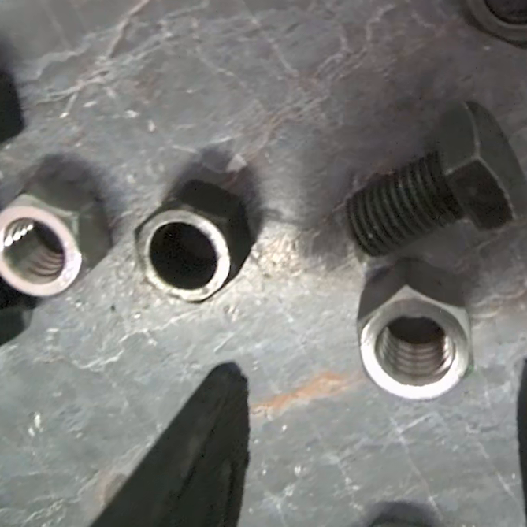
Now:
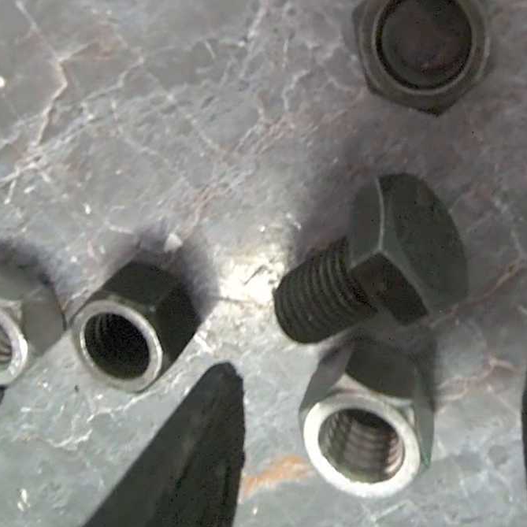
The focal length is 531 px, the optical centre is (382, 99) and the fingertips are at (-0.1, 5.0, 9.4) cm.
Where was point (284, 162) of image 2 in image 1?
[359, 90]
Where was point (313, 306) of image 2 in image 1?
[391, 215]
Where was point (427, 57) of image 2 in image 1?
[504, 2]
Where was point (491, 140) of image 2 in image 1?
out of view
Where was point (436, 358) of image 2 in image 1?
[478, 278]
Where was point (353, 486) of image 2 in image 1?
[400, 388]
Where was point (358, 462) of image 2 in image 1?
[403, 368]
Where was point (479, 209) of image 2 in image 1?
out of view
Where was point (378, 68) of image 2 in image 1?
[479, 1]
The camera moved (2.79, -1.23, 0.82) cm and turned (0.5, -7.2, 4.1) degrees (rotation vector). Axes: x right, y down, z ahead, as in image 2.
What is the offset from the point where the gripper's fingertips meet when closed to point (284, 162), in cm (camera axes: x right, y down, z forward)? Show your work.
Same point in image 1: (359, 90)
Lens distortion: small
Corrected for the turn = (359, 90) rotated by (-0.5, 7.2, -4.1) degrees = (425, 94)
Parallax in x = 425 − 284 = 141 px
Pixels from centre = 425 − 382 = 43 px
Depth = (focal length × move right − pixels from centre × move ahead) / parallax = (531 × 2.79 − 43 × 0.82) / 141 = (1481.49 − 35.26) / 141 = 1446.23 / 141 = 10.3 cm
Right of the camera = (x − centre x) × depth / focal length = (284 − 382) × 10.3 / 531 = -1.9 cm
Down from the camera = (y − centre y) × depth / focal length = (162 − 99) × 10.3 / 531 = 1.2 cm
From the fingertips = (right, down, depth) − fingertips = (-1.9, 1.2, 10.3) − (-0.1, 5.0, 9.4) = (-1.8, -3.8, 0.9) cm
Between the fingers? no
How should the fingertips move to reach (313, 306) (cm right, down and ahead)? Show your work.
Same point in image 1: (391, 215)
Lens distortion: small
Corrected for the turn = (391, 215) rotated by (-0.5, 7.2, -4.1) degrees = (467, 218)
Parallax in x = 467 − 313 = 154 px
Pixels from centre = 467 − 382 = 85 px
Depth = (focal length × move right − pixels from centre × move ahead) / parallax = (531 × 2.79 − 85 × 0.82) / 154 = (1481.49 − 69.7) / 154 = 1411.79 / 154 = 9.2 cm
Right of the camera ≈ -1.2 cm
Down from the camera ≈ 3.3 cm
From the fingertips = (right, down, depth) − fingertips = (-1.2, 3.3, 9.2) − (-0.1, 5.0, 9.4) = (-1.1, -1.7, -0.2) cm
Between the fingers? maybe
